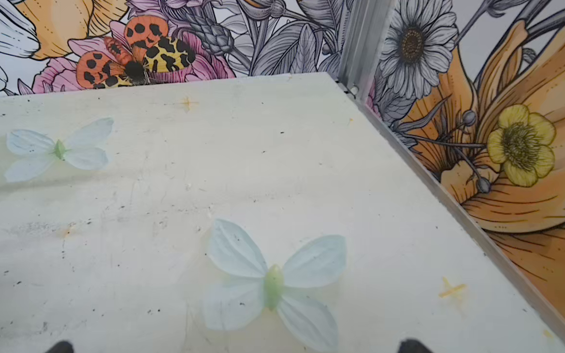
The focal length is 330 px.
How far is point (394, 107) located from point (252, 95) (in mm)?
193

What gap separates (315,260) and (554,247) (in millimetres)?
201

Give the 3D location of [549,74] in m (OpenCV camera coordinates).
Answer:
(0.203, -0.075, 0.285)

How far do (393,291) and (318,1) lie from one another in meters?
0.36

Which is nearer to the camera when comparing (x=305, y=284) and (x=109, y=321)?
(x=109, y=321)

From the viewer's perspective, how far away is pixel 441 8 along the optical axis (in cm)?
37.1

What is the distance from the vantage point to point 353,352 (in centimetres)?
19.8

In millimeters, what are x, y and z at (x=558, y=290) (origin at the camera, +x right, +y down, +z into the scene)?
(218, 86, 298)

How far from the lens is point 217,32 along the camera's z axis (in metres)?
0.41

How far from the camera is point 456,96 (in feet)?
1.20

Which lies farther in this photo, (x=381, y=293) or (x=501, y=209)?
(x=501, y=209)

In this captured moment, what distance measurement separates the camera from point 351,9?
0.46 metres

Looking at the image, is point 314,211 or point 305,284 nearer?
point 305,284

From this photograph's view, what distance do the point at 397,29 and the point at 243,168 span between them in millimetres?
277

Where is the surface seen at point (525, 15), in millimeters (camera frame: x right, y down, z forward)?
(194, -123, 296)

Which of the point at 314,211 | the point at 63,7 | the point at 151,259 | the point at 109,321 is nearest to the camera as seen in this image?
the point at 109,321

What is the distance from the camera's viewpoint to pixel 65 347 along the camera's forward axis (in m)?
0.08

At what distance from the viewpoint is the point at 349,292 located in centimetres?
22.7

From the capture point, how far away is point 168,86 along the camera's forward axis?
39.8 centimetres

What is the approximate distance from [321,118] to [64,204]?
273mm

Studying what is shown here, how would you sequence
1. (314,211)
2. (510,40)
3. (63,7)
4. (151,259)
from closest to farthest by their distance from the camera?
(151,259) < (314,211) < (510,40) < (63,7)

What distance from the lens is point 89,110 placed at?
0.34 metres

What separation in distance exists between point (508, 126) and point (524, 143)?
0.02 metres
